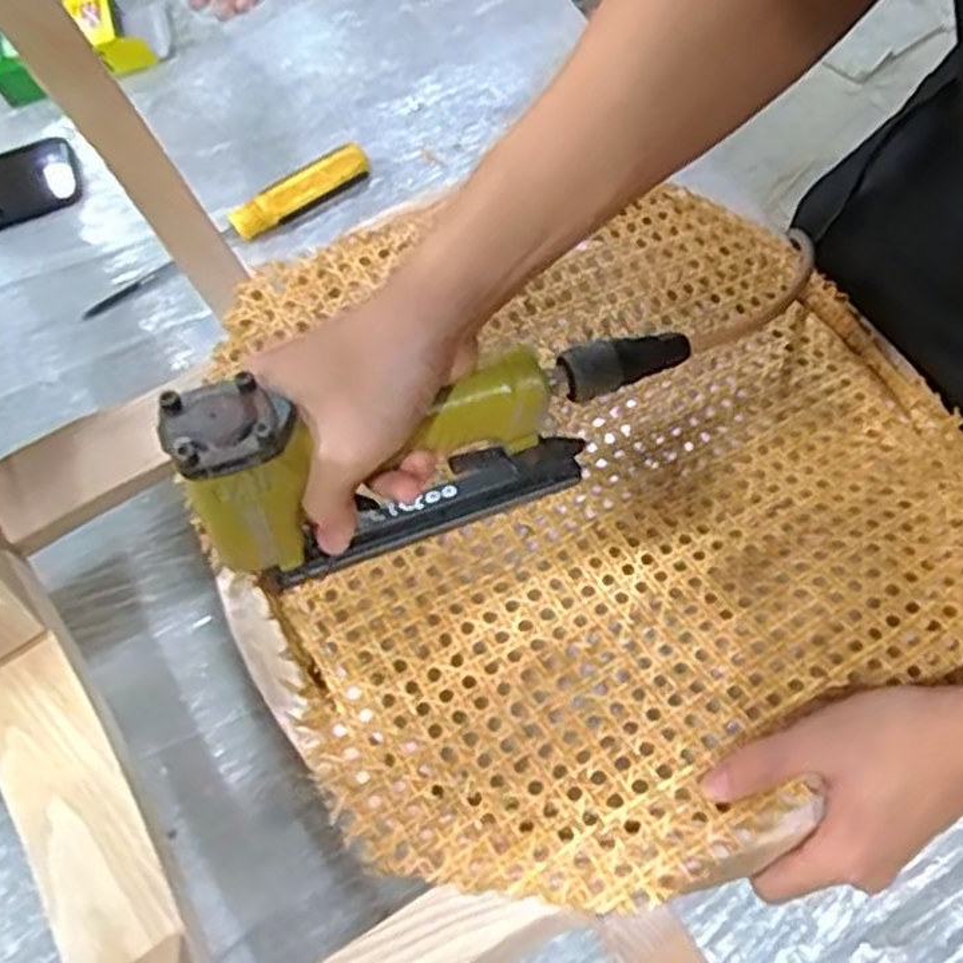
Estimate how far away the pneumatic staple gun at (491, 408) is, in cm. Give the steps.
Opposite edges: (157, 411), (689, 358)
Actual size parallel to the image plane ≈ 26.5 cm
Size in the image = √((689 − 157)² + (411 − 358)²) = 535 px
Focal length ≈ 920 px
Distance = focal length × actual size / size in the image = 920 × 26.5 / 535 = 45.6 cm
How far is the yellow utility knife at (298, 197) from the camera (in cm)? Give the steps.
Opposite edges: (233, 229), (366, 154)
Actual size parallel to the image plane ≈ 11.9 cm
Size in the image = √((366 − 233)² + (229 − 154)²) = 153 px
Distance = focal length × actual size / size in the image = 920 × 11.9 / 153 = 71.6 cm
